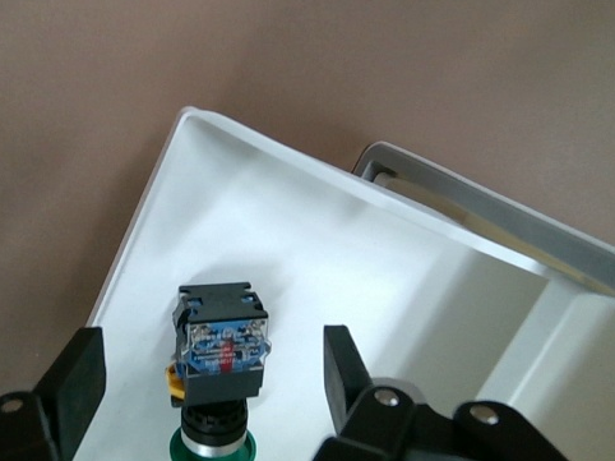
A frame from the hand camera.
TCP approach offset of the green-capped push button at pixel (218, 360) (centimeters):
3.2
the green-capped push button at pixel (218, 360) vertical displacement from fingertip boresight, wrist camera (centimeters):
2.3 down
